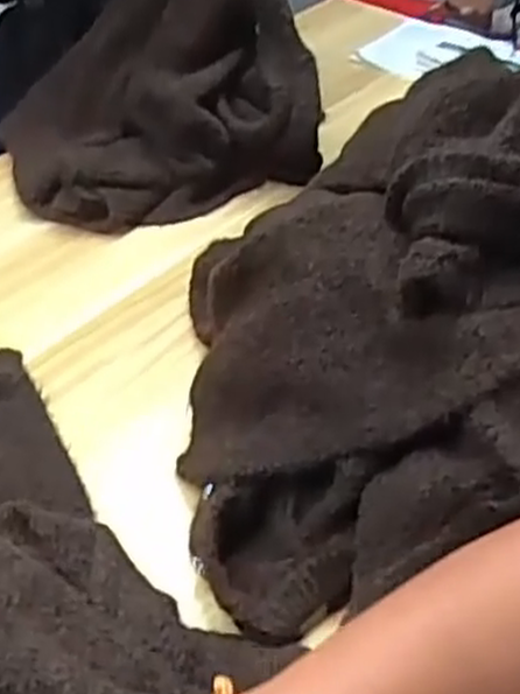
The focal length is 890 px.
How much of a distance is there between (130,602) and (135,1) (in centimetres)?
78.0

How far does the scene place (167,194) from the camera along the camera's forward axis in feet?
3.355

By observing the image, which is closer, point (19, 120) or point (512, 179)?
point (512, 179)

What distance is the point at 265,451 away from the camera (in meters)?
0.681

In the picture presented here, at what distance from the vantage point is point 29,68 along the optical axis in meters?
1.181

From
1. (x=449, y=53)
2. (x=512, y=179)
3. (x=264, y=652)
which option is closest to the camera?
(x=264, y=652)

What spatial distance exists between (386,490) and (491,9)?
1503 mm

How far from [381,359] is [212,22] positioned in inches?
21.15

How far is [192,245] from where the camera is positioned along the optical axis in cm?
102.2

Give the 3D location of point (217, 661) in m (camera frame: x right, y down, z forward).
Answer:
(-0.027, 0.200, 0.564)

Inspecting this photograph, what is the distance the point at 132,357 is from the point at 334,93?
0.707 metres

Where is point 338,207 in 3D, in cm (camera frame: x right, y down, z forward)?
(6.2, -11.1, 72.8)

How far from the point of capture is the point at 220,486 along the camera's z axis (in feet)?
2.210

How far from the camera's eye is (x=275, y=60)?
1002mm

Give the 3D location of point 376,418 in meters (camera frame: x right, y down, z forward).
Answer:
(0.082, 0.052, 0.654)

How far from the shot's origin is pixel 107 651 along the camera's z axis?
1.656 ft

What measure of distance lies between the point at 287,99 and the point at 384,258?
0.390 m

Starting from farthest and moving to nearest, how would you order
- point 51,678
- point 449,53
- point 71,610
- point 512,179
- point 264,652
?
point 449,53
point 512,179
point 264,652
point 71,610
point 51,678

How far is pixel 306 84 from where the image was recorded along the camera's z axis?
104.9 centimetres

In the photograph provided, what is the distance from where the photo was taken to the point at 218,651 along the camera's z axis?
22.54 inches

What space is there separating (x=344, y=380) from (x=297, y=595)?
0.519ft

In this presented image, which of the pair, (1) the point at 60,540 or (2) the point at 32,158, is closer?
(1) the point at 60,540

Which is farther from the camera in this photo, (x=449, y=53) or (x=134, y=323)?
(x=449, y=53)
